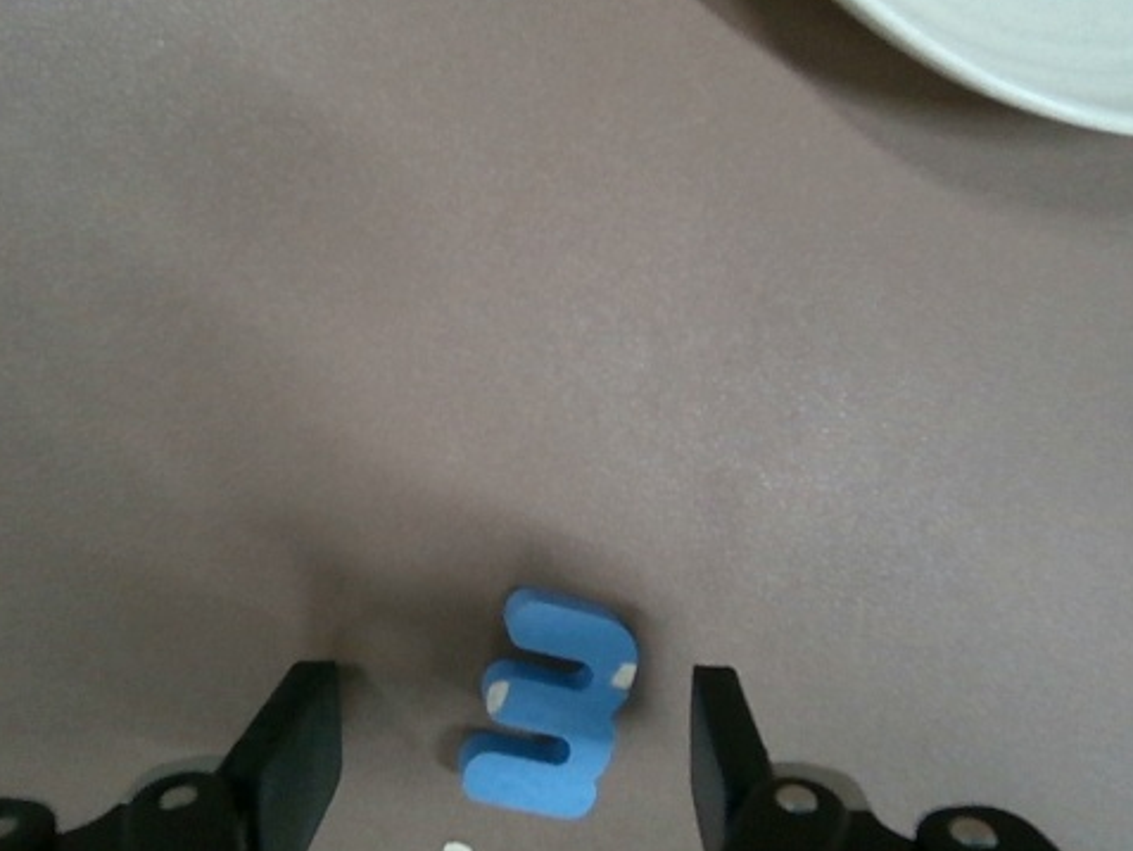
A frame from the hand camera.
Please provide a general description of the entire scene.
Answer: The photo looks down on a plain brownish-grey surface, with two black gripper fingers at the bottom edge. A blue piece shaped like a letter, with two pale marks on it, lies between the fingers. Part of a pale, round-rimmed object is visible in the upper right corner, and a tiny piece of something white appears at the bottom edge.
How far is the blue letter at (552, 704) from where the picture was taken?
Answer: The blue letter at (552, 704) sits 155 mm from the camera.
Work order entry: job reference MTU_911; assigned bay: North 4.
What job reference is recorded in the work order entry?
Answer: The recorded job reference is MTU_911.
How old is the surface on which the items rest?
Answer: The photo cannot tell this.
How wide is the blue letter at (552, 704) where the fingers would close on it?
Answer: Side to side, the width of the blue letter at (552, 704) is about 24 mm.
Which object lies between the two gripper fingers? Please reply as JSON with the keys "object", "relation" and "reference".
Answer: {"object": "blue letter-shaped piece", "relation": "between", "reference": "two gripper fingers"}
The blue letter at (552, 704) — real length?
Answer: The span of the blue letter at (552, 704) along its longest direction is 37 mm.
